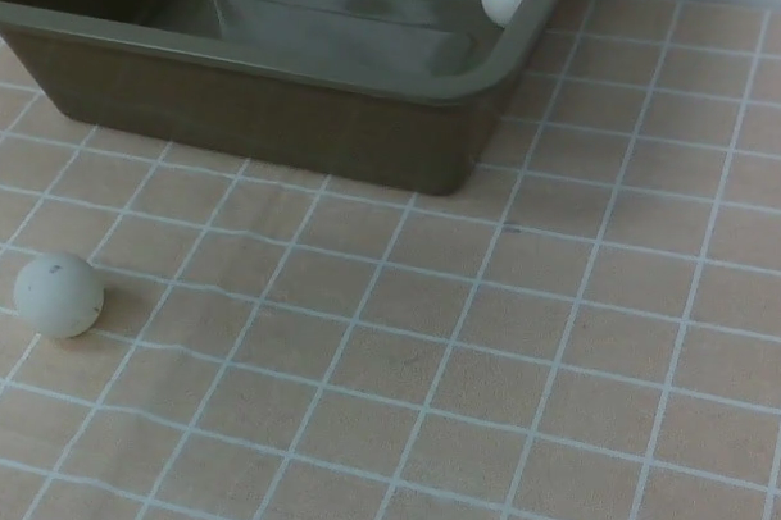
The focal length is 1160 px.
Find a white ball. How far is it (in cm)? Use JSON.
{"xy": [58, 295], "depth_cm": 53.2}
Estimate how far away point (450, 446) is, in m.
0.487
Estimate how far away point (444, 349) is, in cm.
52.1
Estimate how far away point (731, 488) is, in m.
0.461
